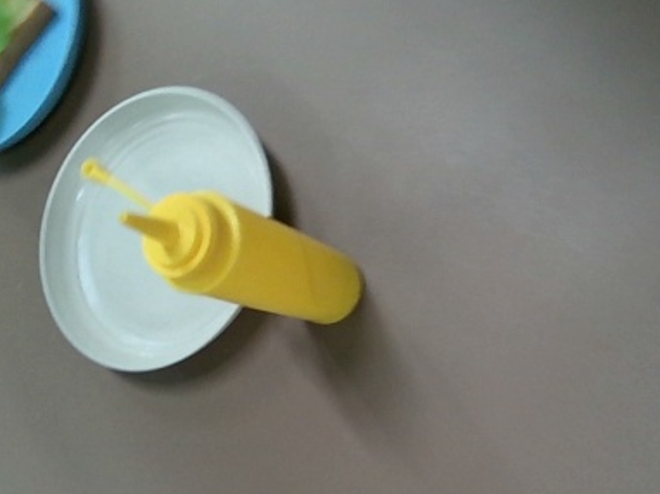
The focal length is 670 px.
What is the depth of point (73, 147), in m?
0.531
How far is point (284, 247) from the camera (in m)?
0.330
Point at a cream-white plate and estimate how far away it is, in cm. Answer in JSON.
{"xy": [173, 139], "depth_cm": 47.8}
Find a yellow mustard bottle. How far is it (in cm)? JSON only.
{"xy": [211, 246], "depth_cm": 28.3}
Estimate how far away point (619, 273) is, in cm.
35.9
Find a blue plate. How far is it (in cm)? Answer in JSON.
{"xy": [35, 87], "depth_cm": 54.8}
